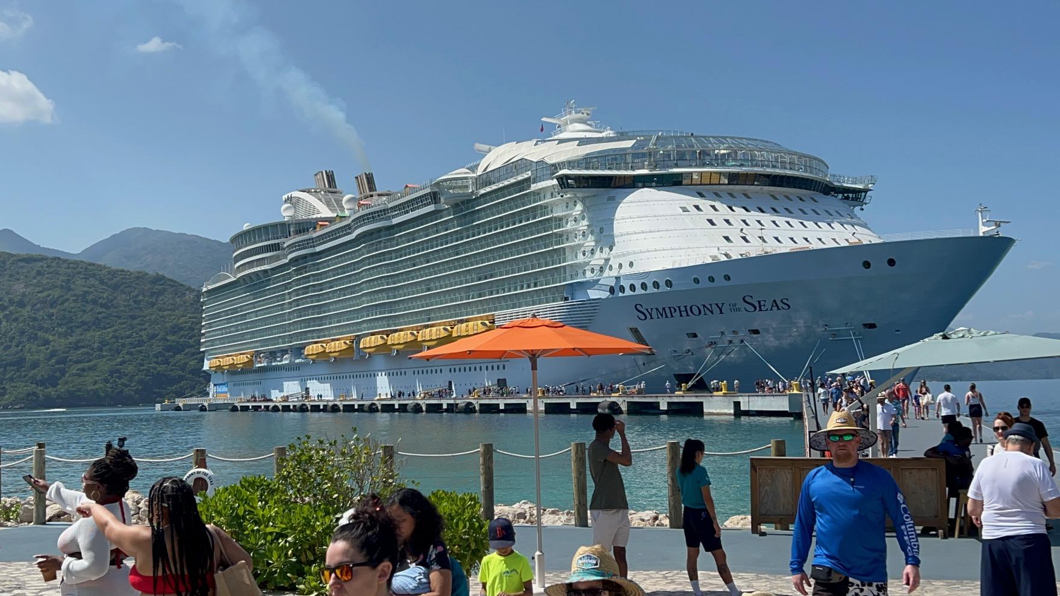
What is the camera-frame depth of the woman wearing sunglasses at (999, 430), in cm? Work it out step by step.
Edge pixels: (1007, 411), (991, 455)
Real size across the line of sight ~ 32.6 cm
Size in the image = sqrt((1007 - 991)**2 + (455 - 411)**2) = 47 px
Focal length ~ 960 px
Distance = focal length * real size / size in the image = 960 * 32.6 / 47 = 665.9 cm
